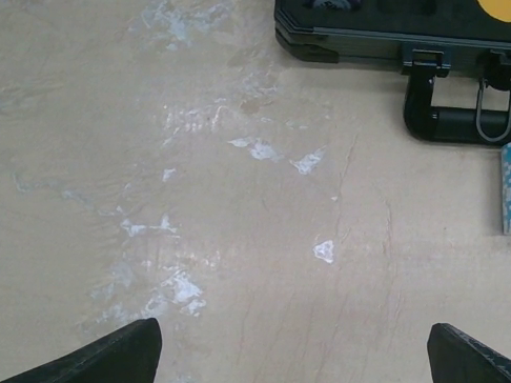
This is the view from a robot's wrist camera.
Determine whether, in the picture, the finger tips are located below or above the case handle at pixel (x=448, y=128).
Below.
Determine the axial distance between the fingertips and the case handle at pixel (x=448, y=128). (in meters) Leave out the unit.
0.221
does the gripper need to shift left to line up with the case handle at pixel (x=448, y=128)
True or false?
False.
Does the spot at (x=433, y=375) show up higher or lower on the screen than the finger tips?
Lower.
